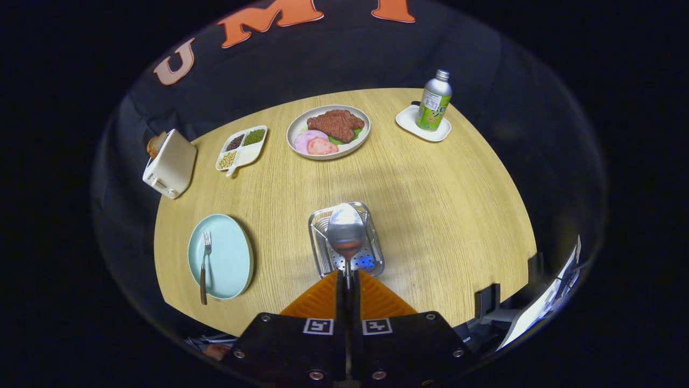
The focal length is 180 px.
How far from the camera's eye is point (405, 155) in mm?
365

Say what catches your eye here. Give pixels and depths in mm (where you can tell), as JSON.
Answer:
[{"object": "wooden table", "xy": [441, 205], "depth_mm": 306}, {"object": "spoon", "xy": [345, 233]}, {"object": "white toaster", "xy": [171, 164]}, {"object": "pale blue plate", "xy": [229, 258], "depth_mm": 286}, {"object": "fork", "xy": [204, 265]}, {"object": "green drink bottle", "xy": [434, 102], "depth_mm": 294}]

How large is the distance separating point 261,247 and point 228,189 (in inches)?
8.24

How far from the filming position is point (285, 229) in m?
0.312

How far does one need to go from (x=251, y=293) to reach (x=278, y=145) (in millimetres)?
412

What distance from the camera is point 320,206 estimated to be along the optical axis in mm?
327

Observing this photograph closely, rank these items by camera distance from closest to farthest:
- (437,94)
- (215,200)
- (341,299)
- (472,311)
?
(341,299) → (472,311) → (437,94) → (215,200)

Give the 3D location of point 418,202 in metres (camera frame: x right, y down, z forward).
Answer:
(0.130, 0.004, 0.313)

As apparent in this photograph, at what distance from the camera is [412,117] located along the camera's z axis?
413 millimetres

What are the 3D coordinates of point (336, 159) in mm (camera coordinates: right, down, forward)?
(-27, -104, 374)

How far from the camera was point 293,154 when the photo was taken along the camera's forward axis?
1.299 feet

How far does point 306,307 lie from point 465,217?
0.328m

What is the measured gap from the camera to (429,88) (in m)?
0.268

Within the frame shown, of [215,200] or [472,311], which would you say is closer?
[472,311]

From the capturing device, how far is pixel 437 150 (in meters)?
0.367

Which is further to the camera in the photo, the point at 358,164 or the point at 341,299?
the point at 358,164

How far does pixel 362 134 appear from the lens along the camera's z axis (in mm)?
378

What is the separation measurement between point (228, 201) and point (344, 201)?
0.944 ft
